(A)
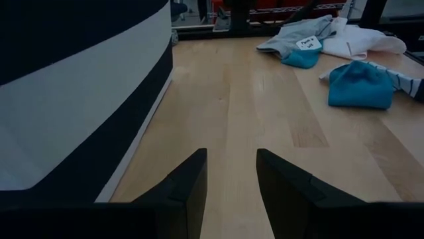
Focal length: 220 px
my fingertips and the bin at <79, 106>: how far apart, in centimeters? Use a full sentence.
The separation between the fingertips and the bin at <79, 106> measures 12.9 cm.

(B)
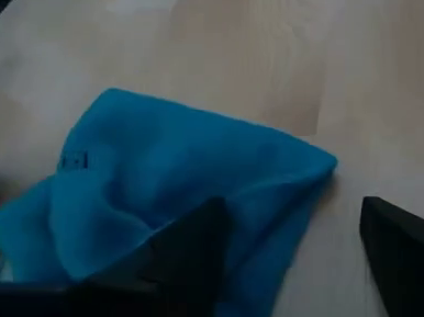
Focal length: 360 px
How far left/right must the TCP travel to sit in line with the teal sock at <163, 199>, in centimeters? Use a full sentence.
To be in line with the teal sock at <163, 199>, the fingertips should slide 4.0 cm to the left.

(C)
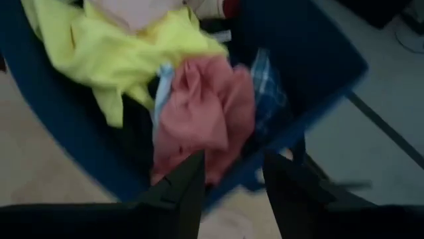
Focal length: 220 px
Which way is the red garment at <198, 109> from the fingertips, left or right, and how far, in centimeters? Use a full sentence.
Compared with the fingertips, the red garment at <198, 109> sits off to the side by 2.7 cm to the left.

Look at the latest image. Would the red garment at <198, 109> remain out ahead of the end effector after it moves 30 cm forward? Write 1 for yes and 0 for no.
0

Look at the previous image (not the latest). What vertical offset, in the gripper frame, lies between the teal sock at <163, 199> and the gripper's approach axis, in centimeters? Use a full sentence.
The up/down move of the end effector in its own frame that lines it up with the teal sock at <163, 199> is 0.4 cm up.

